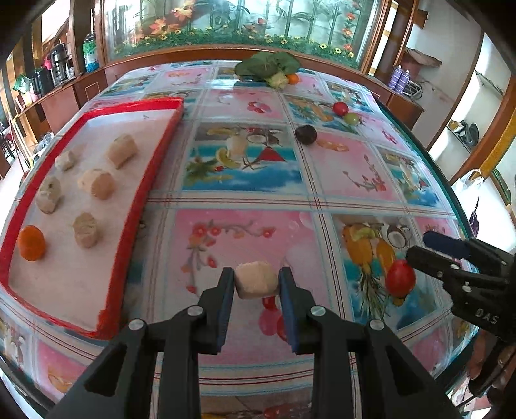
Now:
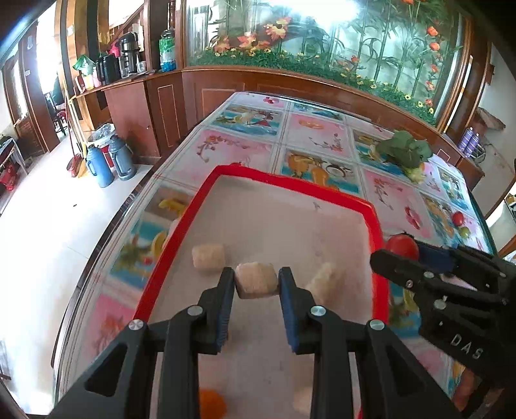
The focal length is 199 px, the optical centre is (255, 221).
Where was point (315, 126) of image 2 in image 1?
[182, 74]
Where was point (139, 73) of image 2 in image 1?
[68, 79]
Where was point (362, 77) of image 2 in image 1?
[270, 35]
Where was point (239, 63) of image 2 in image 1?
[153, 49]
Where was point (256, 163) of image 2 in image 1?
hidden
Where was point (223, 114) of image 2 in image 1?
[111, 88]
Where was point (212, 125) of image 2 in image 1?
[99, 97]
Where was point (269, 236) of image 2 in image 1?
[104, 142]
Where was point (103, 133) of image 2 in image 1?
[45, 143]
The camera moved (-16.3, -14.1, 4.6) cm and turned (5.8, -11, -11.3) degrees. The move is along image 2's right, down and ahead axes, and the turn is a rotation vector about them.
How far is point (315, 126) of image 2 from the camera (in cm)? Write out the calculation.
In image 1: (182, 74)
Lens distortion: too large to triangulate
Depth ≈ 37.5 cm
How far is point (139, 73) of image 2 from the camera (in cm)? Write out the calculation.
In image 1: (68, 79)
Lens distortion: too large to triangulate
Depth ≈ 89.1 cm
